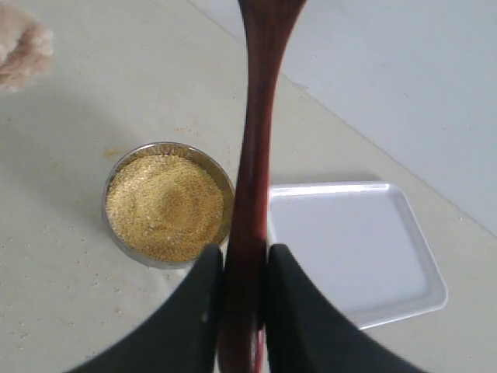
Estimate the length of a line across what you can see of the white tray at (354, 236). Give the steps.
Physical size: about 19.7 cm
Edge pixels: (336, 183), (373, 325)
Apparent size = sqrt((373 - 336)^2 + (325 - 183)^2) = 147 px
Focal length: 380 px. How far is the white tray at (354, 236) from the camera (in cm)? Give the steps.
Distance = focal length * physical size / apparent size = 380 * 19.7 / 147 = 50.9 cm
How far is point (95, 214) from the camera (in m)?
0.423
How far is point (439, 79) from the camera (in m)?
0.534
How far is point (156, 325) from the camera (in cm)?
7.3
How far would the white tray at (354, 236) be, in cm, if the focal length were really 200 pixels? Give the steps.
Distance = focal length * physical size / apparent size = 200 * 19.7 / 147 = 26.8 cm
